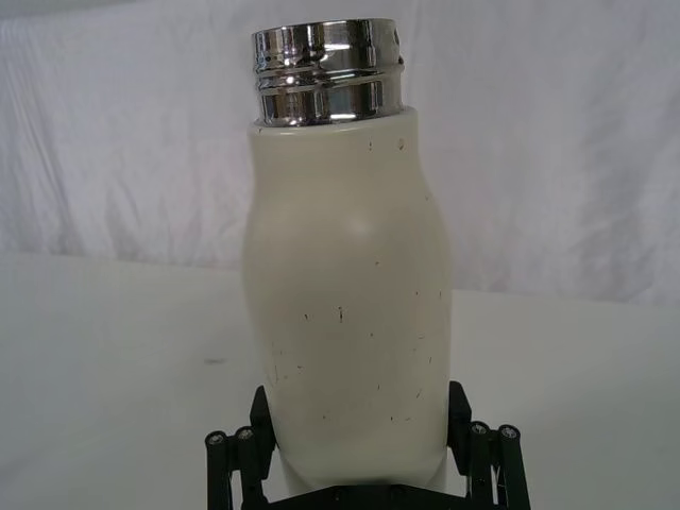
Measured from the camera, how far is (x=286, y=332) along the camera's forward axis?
0.412 feet

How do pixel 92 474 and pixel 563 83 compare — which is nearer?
pixel 92 474

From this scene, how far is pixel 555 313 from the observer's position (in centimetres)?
39.4

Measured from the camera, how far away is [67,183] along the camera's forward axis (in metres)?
0.614

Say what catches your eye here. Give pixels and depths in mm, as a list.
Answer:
- thermos (345,299): 116 mm

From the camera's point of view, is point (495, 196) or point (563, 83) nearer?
point (563, 83)

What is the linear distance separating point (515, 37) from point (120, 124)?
1.588 feet

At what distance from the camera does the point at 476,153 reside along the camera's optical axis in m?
0.433

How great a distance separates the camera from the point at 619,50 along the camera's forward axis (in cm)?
37.0

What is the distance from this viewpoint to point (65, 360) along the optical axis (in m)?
0.378

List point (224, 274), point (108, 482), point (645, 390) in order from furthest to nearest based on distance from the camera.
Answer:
1. point (224, 274)
2. point (645, 390)
3. point (108, 482)

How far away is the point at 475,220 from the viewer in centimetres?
46.0

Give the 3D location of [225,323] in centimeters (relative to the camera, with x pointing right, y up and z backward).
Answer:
(-11.9, -6.2, -42.1)

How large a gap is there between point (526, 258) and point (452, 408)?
0.351m

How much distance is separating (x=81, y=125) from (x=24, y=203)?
193 millimetres

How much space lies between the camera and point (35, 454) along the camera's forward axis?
0.913 ft

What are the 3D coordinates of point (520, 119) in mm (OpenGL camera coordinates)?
(174, 140, -410)

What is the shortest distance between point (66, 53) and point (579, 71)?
601 millimetres
